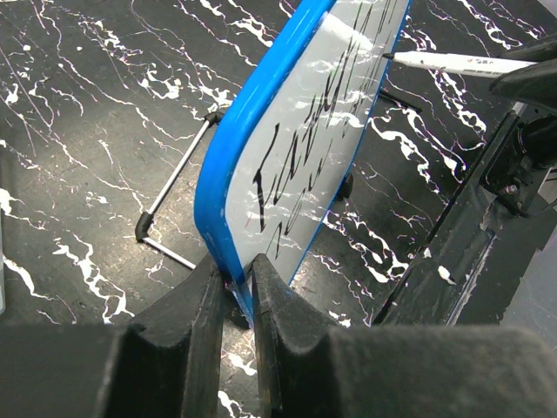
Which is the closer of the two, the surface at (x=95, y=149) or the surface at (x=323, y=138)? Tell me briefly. Should be the surface at (x=323, y=138).
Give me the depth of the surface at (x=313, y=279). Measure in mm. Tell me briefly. Depth: 388 millimetres.
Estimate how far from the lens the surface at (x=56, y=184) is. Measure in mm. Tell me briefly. 327 millimetres.
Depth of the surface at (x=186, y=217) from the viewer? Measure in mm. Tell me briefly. The depth is 360 millimetres.
